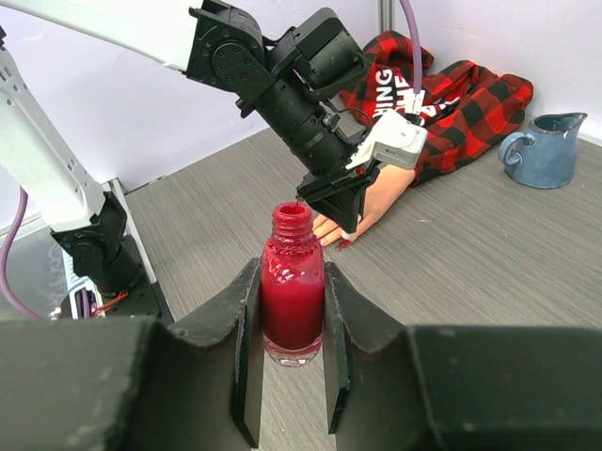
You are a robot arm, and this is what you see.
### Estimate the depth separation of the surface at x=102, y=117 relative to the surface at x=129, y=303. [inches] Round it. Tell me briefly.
Approximately 7 inches.

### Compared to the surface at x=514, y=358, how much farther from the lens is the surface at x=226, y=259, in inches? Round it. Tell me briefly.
Roughly 21 inches.

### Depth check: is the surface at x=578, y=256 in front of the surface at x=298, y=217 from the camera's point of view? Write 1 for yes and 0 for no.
0

